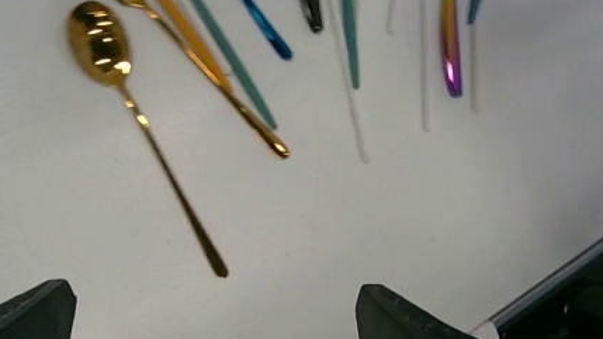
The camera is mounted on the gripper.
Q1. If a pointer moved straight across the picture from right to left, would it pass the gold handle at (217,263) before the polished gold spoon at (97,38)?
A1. yes

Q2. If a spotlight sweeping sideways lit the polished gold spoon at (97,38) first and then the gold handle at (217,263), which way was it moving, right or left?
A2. right

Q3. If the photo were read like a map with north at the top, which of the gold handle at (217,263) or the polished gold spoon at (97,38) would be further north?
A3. the polished gold spoon

